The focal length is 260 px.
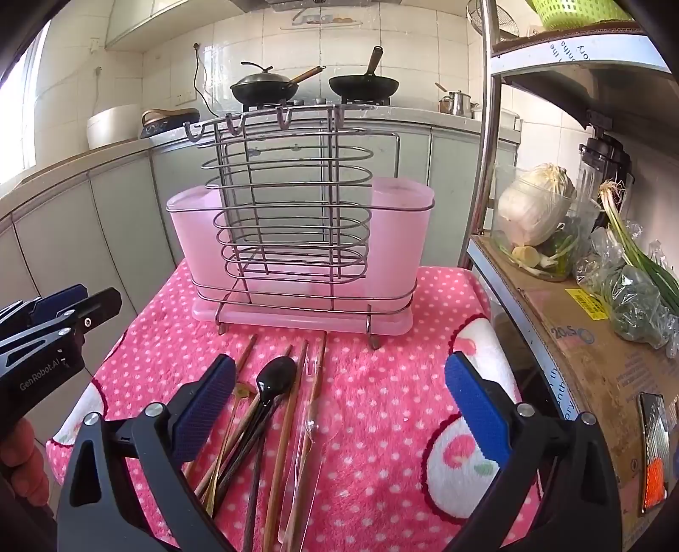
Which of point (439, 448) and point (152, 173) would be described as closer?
point (439, 448)

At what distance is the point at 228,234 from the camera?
0.267 meters

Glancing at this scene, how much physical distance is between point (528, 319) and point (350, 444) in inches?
11.12

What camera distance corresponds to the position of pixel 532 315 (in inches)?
11.34

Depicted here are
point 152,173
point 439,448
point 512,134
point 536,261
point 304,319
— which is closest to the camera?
point 439,448

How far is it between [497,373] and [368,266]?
7.14 inches

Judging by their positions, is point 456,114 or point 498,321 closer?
point 498,321

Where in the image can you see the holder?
(297, 238)

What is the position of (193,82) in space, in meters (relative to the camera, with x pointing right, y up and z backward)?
(-0.906, 1.213, -1.067)

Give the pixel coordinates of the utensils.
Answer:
(272,408)

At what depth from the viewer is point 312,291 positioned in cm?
30.2

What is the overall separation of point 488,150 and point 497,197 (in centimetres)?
10.7

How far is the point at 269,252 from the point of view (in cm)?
37.8

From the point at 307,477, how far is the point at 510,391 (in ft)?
0.681

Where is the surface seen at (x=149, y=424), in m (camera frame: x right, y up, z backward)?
(-0.059, -0.044, -0.055)

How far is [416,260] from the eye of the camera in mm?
244

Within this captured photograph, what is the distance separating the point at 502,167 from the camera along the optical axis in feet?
1.302

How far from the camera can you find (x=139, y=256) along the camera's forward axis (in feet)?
2.857

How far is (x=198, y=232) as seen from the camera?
0.242 m
